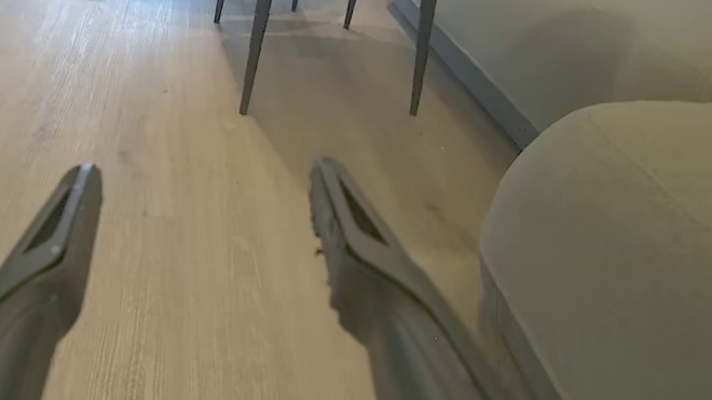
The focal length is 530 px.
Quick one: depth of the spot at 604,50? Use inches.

36.5

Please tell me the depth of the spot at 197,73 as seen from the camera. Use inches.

46.7

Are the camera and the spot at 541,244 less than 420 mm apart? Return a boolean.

False

